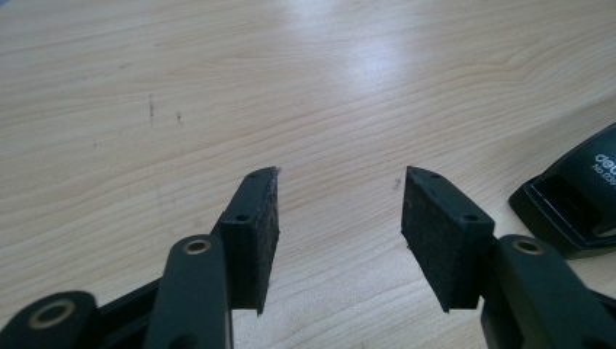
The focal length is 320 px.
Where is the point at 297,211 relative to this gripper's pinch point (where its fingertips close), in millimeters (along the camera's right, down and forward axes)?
(-17, 16, 85)

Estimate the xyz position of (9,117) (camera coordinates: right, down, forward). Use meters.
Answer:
(-0.245, -0.047, 0.257)

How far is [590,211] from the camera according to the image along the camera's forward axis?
0.164 m

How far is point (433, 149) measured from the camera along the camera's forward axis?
22.7 cm

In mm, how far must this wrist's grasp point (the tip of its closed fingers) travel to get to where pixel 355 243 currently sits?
80

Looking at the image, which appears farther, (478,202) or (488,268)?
(478,202)

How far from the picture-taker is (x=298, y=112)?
253mm

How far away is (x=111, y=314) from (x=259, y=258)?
32 mm

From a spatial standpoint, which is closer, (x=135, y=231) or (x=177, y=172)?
(x=135, y=231)

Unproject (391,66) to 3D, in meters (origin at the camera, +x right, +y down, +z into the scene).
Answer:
(0.076, -0.099, 0.288)

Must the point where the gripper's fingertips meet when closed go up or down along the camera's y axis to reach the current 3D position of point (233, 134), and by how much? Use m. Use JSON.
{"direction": "up", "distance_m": 0.038}

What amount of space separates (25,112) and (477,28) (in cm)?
42.7

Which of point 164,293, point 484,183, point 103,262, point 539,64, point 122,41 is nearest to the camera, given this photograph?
point 164,293

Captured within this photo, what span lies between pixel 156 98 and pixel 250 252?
0.240 m

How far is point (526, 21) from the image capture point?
330 mm

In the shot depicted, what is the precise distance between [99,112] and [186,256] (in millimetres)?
250

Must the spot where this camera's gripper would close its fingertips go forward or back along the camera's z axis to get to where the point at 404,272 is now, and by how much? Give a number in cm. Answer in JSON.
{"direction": "forward", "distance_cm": 6.0}

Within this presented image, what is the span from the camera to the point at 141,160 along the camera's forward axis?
22.6cm

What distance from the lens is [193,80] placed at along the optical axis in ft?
0.920

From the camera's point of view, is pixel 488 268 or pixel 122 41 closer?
pixel 488 268

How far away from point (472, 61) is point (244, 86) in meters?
0.210

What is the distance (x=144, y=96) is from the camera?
26.9 centimetres

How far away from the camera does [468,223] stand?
71mm

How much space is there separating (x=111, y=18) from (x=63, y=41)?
5.7 centimetres

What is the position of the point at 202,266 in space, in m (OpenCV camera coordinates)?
(-0.022, 0.019, 0.064)

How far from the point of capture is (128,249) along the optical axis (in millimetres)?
185

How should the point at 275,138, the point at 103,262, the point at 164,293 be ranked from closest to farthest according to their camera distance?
the point at 164,293
the point at 103,262
the point at 275,138
